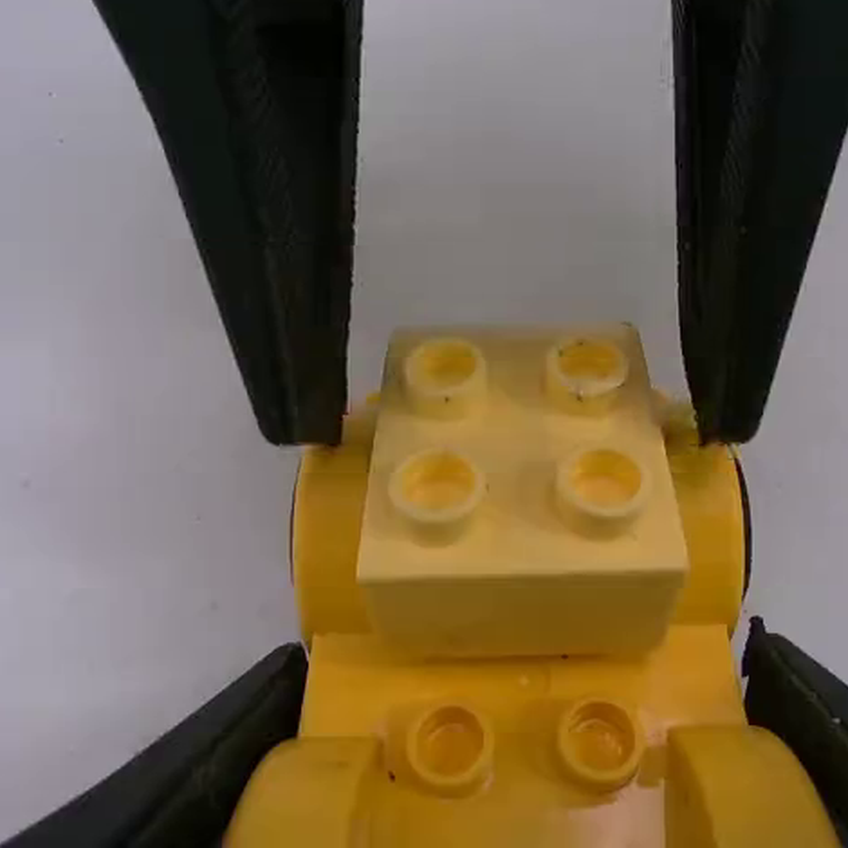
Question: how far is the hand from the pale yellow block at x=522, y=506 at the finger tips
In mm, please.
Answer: 35mm

